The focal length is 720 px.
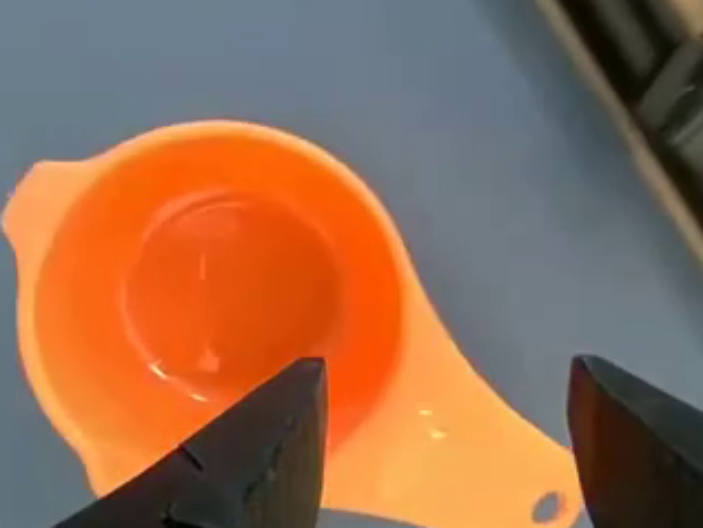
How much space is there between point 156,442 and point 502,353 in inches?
4.24

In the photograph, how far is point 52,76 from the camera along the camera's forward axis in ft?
0.68

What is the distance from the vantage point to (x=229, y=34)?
0.21m

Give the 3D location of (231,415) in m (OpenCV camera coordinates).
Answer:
(-0.014, 0.018, 0.084)

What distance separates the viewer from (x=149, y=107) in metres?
0.21

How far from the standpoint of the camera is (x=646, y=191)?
0.744 feet

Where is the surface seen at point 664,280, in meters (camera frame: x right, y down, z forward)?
(0.103, 0.005, 0.230)

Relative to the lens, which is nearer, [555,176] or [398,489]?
[398,489]

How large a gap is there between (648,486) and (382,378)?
0.361ft

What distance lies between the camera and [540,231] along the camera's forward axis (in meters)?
0.23

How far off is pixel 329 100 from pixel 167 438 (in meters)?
0.11

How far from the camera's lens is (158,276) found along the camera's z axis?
212mm

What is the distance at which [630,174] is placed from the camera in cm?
22.6

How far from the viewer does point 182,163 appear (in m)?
0.18

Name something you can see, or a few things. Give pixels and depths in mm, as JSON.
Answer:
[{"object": "orange cup", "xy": [214, 300], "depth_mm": 215}]

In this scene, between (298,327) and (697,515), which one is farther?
(298,327)

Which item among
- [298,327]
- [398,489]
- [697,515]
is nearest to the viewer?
[697,515]

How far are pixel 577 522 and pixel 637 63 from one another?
0.484ft
